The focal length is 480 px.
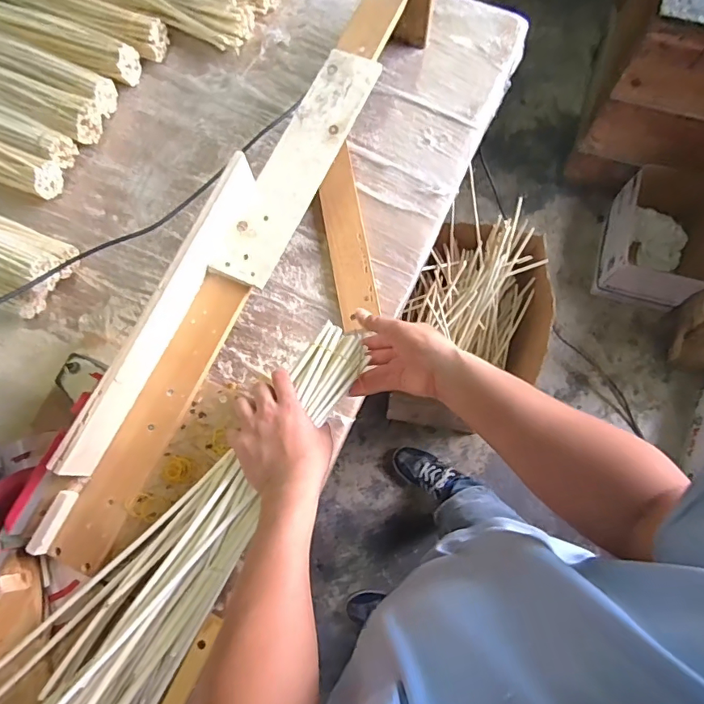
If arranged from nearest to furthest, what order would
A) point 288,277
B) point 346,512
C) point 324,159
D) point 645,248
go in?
point 324,159
point 288,277
point 346,512
point 645,248

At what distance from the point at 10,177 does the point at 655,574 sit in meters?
0.99

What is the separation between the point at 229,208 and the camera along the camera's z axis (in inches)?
25.05

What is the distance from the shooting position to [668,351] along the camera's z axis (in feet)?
4.77

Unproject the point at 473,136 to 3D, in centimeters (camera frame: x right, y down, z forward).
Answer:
(20.2, -36.0, 82.7)

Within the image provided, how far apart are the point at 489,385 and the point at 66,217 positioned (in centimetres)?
75.3

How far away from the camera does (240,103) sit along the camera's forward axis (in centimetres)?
84.5

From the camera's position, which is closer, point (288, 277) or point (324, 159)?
point (324, 159)

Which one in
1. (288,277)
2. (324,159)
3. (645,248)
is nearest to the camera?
(324,159)

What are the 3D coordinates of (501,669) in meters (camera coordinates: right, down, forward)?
(0.086, 0.184, 0.267)

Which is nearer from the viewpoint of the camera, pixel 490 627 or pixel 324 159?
pixel 490 627

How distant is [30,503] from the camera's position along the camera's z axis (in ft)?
1.75

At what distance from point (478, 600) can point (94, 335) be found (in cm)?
67.4

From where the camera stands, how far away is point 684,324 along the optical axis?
141.4cm

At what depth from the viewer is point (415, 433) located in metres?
1.43

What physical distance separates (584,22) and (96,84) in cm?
186.1

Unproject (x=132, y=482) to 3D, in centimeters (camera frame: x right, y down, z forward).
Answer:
(-26.0, 15.5, 55.5)

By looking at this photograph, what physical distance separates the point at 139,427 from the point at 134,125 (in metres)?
0.58

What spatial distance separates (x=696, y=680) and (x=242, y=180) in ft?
2.12

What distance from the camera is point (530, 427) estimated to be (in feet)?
1.45

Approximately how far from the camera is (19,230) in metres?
0.75

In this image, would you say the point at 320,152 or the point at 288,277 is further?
the point at 288,277

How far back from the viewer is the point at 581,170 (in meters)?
1.57
